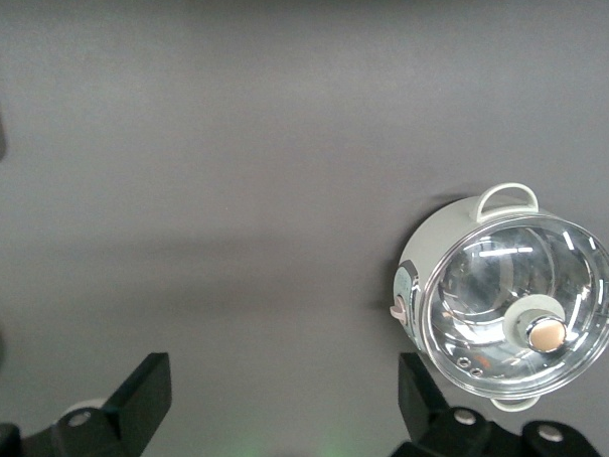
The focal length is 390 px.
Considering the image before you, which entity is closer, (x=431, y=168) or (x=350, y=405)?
(x=431, y=168)

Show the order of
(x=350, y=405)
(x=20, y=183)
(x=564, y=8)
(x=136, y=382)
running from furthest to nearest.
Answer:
(x=350, y=405) → (x=20, y=183) → (x=564, y=8) → (x=136, y=382)

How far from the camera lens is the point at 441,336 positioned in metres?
0.514

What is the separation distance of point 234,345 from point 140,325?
0.499 feet

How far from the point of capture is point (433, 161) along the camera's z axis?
1.826ft

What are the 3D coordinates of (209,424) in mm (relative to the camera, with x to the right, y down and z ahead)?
(-162, 336, 662)

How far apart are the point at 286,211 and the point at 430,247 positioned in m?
0.207

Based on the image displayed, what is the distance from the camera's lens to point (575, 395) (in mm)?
653

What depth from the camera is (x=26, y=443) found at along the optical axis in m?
0.105

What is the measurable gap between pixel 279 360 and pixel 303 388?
65 mm

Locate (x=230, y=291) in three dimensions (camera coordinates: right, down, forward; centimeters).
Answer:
(-11.5, 9.8, 60.3)

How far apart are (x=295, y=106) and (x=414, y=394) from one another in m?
0.470

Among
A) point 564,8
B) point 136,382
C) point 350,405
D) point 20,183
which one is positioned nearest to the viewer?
point 136,382

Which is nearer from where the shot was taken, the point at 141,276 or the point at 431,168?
the point at 431,168

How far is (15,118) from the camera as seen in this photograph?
53.8cm

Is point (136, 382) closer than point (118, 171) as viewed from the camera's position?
Yes

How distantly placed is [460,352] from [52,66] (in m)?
0.656

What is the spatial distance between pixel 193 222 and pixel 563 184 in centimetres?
54.5

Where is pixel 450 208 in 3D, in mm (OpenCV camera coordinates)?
(201, -27, 537)

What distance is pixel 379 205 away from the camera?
0.572 meters

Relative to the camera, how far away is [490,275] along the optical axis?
1.865 ft

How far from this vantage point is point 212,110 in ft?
1.763

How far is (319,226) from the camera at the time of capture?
57.9 centimetres
